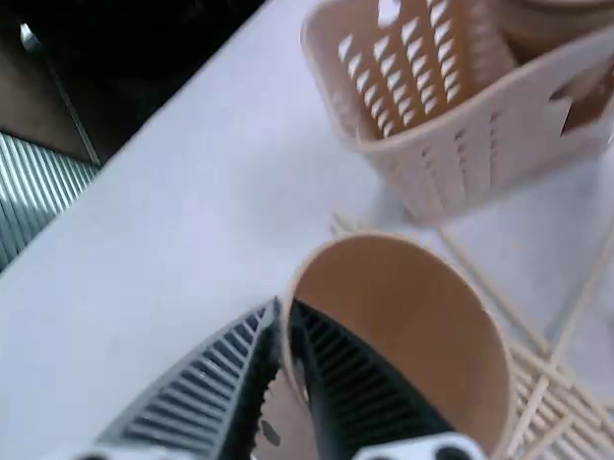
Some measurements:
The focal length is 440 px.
What is the distance between the surface at column 132, row 424 and the surface at column 603, row 43, measured point to point? Roughly is fine.
191 mm.

Which one's nearer, the surface at column 360, row 214 or the surface at column 603, row 230?
The surface at column 603, row 230.

Can you tell me which is farther away, the surface at column 326, row 394 or the surface at column 103, row 284?
The surface at column 103, row 284.

From the camera, how far is the surface at column 92, row 364? Roughly is fine.
420 mm.

Work out how far the surface at column 603, row 43 is from the camera's viewpoint. Roughly is fine.
160 mm.

Please compute the straight-line distance between the surface at column 360, row 214 and the surface at column 103, row 284. Roughly is fine.
263 mm.

Q: distance between the surface at column 326, row 394 and the surface at column 92, row 364? Roughly is fine.
394 mm.

